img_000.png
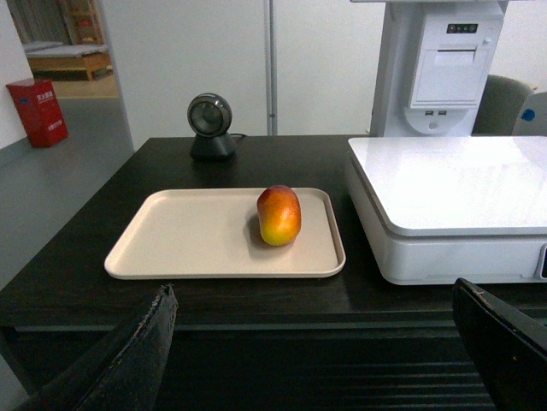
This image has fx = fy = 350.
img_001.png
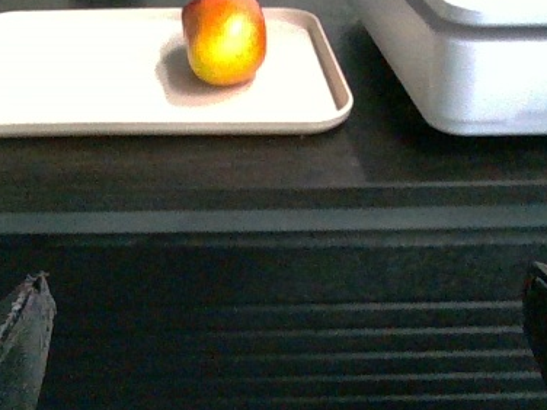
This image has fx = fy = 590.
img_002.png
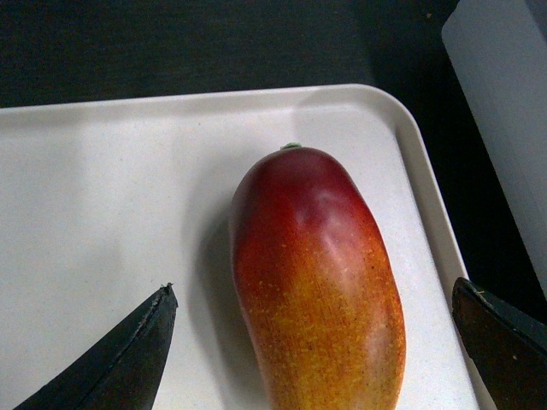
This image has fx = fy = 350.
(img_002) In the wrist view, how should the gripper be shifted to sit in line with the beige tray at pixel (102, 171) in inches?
Left by 3.8in / up by 0.0in.
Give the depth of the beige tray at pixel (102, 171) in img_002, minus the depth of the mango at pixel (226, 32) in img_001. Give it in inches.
-8.8in.
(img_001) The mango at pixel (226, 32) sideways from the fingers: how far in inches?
Left by 0.4in.
